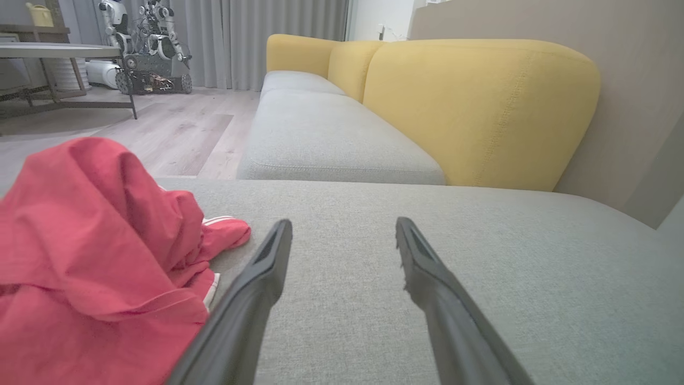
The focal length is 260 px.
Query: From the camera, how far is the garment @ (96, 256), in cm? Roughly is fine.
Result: About 14 cm.
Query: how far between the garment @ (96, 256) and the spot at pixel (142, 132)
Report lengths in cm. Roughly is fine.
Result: Close to 189 cm.
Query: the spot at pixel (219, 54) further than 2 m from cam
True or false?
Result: true
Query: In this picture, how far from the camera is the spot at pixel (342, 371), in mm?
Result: 191 mm from the camera.
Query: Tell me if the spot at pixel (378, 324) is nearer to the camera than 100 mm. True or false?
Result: false
